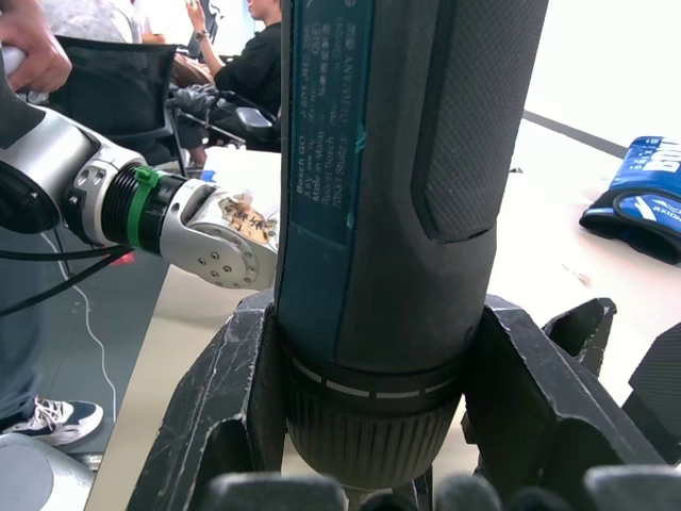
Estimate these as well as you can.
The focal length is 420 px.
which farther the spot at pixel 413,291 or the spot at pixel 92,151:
The spot at pixel 92,151
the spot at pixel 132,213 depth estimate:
0.260 meters
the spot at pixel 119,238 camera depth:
0.268 meters
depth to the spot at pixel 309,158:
0.060 meters
